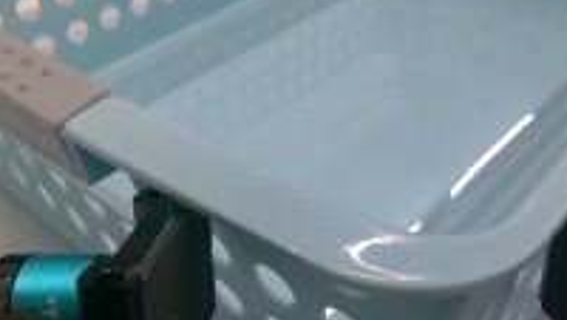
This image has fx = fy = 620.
**Question:** How far from the surface at (355, 273) is the surface at (15, 9)? Roughly is fine.
**Answer:** About 202 mm.

**Question:** Of the surface at (140, 140) and the surface at (310, 114), which lies nearer to the camera?
**Answer:** That would be the surface at (140, 140).

**Question:** Checking: how far is the surface at (242, 145) from my camera right now? Roughly is fine.
**Answer:** Looks like 236 mm.

**Question:** Compute the norm of the vector from the surface at (452, 63) to the surface at (140, 140). Roughly is fine.
**Answer:** 219 mm or so.

